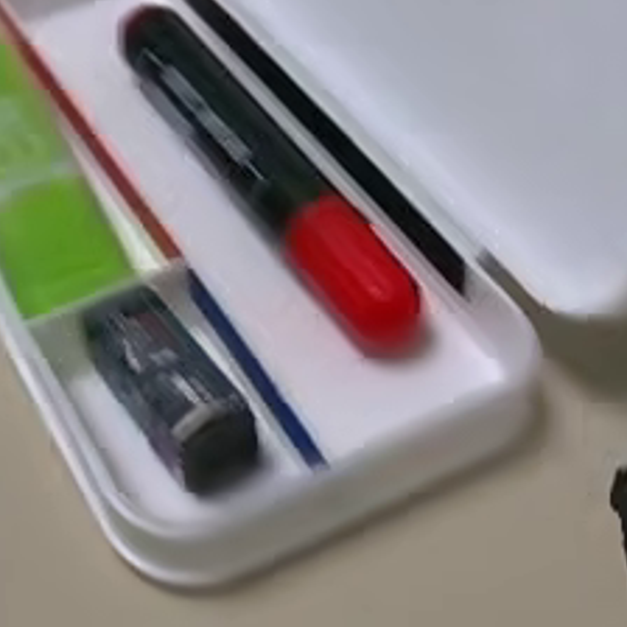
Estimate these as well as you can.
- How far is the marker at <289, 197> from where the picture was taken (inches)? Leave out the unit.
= 9
